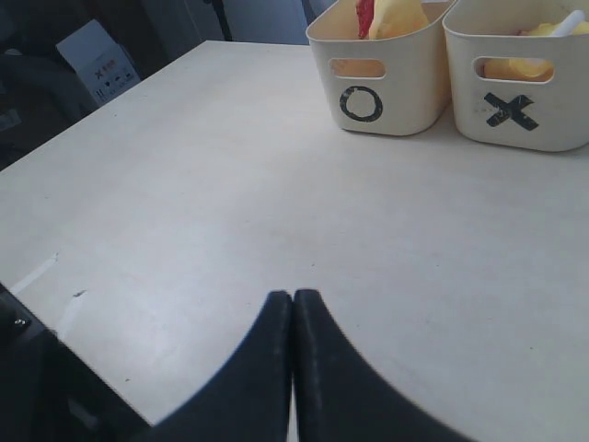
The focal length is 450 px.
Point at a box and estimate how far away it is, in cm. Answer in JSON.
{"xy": [98, 60], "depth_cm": 165.5}
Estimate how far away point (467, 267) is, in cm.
42.9
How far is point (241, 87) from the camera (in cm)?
88.1
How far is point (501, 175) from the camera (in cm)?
50.9
